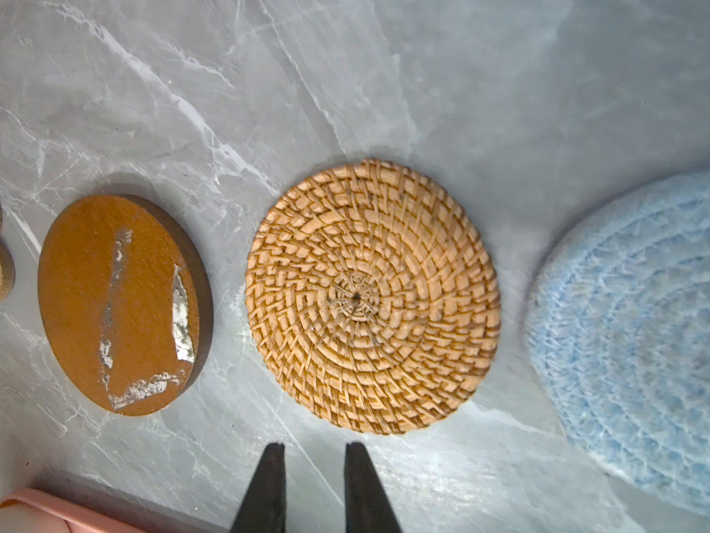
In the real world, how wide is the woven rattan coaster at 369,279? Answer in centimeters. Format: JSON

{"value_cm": 10.5}

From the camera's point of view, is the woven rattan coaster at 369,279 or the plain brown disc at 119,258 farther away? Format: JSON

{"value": "plain brown disc"}

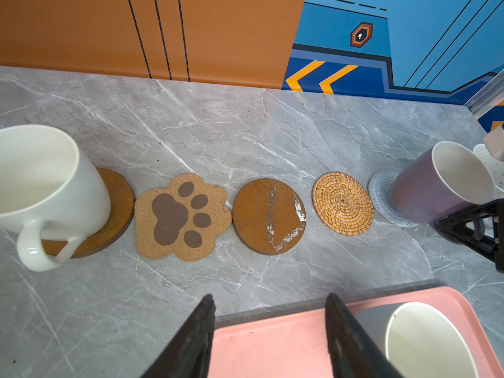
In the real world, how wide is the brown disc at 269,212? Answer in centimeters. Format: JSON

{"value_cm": 10.7}

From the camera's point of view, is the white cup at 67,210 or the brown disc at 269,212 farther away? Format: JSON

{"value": "brown disc"}

